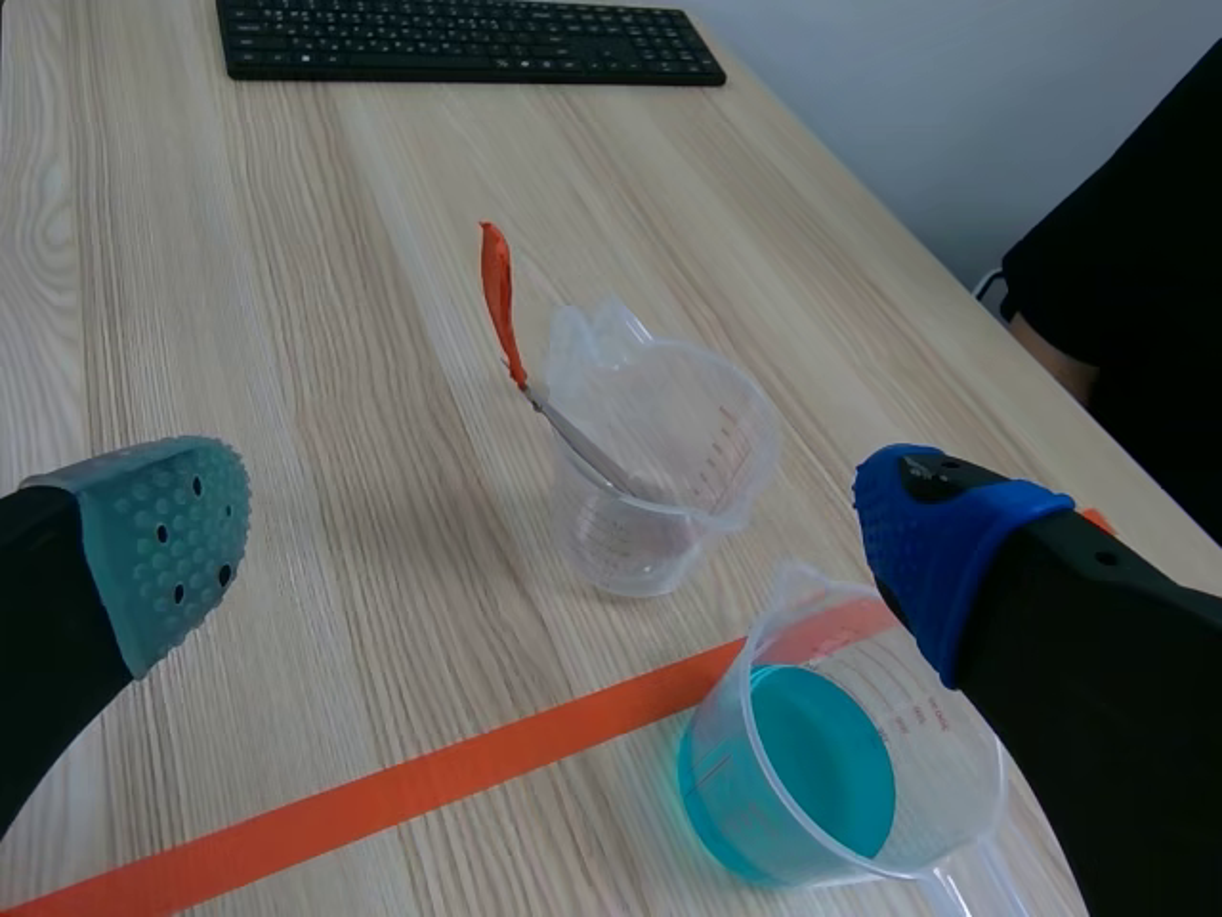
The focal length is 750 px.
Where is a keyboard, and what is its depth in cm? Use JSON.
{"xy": [277, 39], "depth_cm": 56.2}
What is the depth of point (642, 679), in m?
0.323
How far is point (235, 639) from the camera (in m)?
0.300
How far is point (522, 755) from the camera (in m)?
0.294
